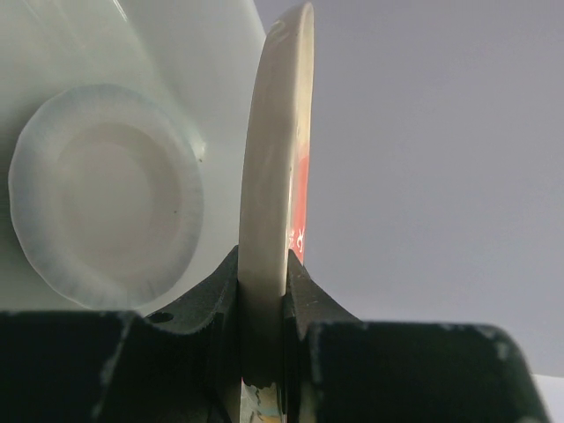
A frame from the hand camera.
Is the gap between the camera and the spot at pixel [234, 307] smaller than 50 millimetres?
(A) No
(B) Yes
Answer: A
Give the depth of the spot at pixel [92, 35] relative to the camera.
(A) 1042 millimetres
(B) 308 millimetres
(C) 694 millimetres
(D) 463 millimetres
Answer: B
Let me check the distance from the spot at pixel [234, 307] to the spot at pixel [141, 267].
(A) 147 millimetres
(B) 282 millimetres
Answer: B
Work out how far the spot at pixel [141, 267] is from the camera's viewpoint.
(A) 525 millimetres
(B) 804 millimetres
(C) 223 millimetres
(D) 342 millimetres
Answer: D
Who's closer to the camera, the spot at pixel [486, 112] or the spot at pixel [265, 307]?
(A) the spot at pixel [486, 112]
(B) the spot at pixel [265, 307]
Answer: B
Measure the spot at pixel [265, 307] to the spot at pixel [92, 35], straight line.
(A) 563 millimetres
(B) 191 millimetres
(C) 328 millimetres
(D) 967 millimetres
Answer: C
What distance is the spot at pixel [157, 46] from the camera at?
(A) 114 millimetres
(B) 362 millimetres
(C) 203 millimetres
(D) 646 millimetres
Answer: B
